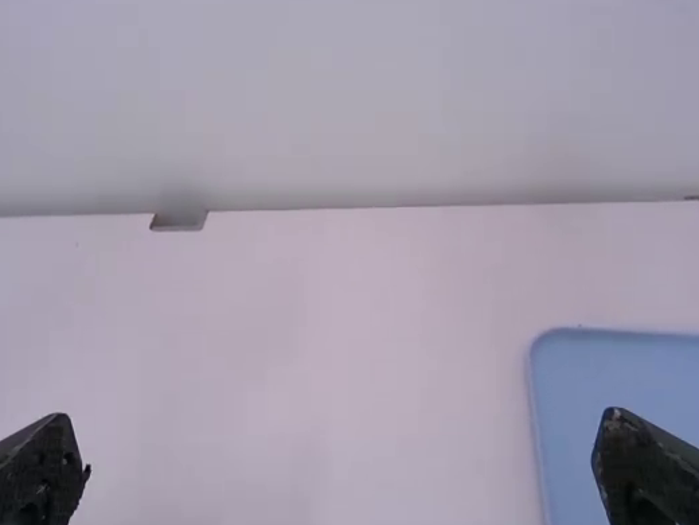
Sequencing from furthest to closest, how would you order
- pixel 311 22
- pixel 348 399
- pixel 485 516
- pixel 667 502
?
pixel 311 22 > pixel 348 399 > pixel 485 516 > pixel 667 502

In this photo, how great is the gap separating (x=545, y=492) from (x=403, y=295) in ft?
0.67

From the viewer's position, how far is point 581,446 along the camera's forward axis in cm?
39.3

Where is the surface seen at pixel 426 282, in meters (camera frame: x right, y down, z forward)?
(0.074, 0.019, 0.514)

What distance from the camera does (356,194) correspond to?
2.000 feet

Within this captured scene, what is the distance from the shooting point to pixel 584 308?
47.9 cm

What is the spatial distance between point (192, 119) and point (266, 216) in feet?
0.43

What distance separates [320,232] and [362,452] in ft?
0.81

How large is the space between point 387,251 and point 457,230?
0.258ft

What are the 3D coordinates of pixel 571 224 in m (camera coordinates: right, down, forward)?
(0.231, -0.040, 0.552)

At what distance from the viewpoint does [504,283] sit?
0.51 meters

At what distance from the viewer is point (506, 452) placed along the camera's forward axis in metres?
0.40

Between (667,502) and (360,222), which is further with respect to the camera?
(360,222)

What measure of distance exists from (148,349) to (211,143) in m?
0.23

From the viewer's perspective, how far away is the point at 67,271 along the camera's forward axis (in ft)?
1.84

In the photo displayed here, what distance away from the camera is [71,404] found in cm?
44.9

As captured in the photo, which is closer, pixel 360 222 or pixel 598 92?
pixel 598 92

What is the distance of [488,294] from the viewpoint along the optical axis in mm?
498

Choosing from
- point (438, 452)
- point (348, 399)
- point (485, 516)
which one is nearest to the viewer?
point (485, 516)

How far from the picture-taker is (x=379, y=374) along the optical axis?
1.473ft

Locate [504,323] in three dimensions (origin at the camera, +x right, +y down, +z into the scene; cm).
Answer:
(13.8, 5.4, 47.4)

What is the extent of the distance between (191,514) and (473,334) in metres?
0.27
